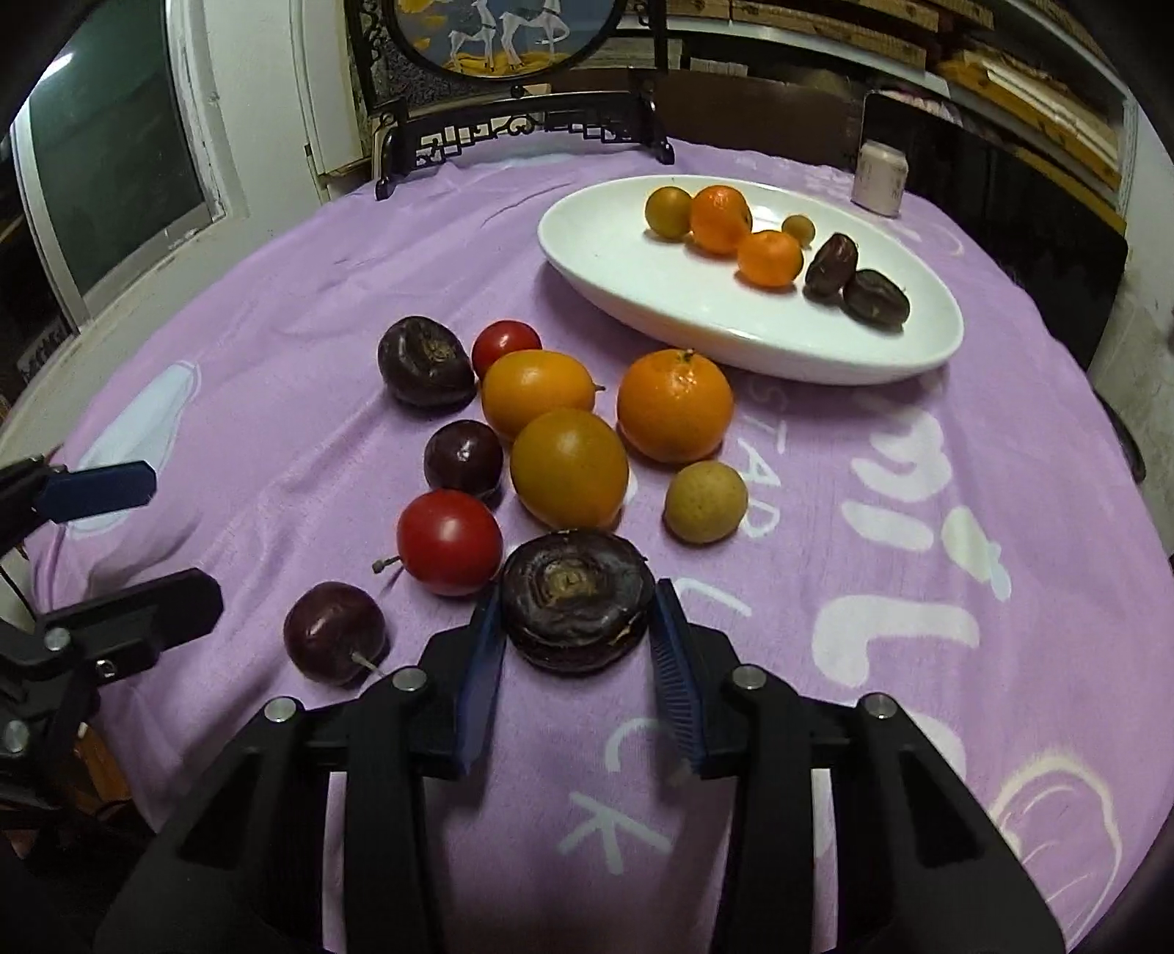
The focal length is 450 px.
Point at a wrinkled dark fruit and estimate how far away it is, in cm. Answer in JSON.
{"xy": [577, 609], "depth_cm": 10.7}
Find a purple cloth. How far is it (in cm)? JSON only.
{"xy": [916, 456], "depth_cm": 15.4}
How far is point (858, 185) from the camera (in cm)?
37.6
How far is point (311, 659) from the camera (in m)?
0.10
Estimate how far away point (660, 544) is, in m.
0.14
